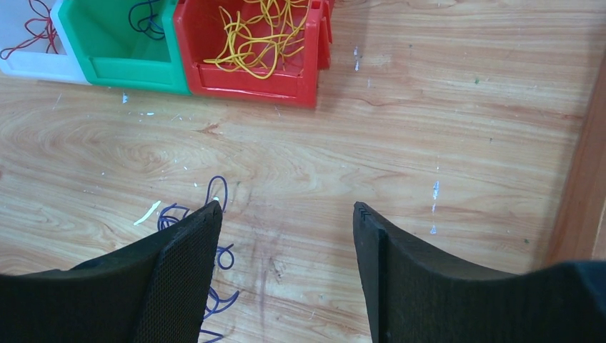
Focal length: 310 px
Identify which of the green plastic bin near 125,60 and the small white plastic bin near 30,63 is closer to the gripper's fingertips.
The green plastic bin.
The small white plastic bin near 30,63 is where the red plastic bin near 289,87 has to end up. Which way does it move, left or right?
Left.
If the gripper were moved 89 millimeters forward, would its fingertips pass beyond the red plastic bin near 289,87? Yes or no?
No.
